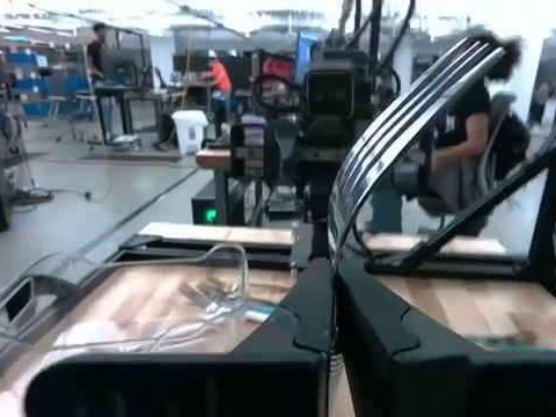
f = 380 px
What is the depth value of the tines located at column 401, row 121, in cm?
10.1 centimetres.
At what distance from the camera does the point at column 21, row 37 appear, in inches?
187.2 inches.
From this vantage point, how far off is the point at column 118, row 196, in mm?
3896 millimetres.
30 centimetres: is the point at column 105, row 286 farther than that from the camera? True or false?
True.
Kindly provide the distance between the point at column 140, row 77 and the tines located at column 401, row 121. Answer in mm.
5665 millimetres.
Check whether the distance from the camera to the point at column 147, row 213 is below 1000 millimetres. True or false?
False.
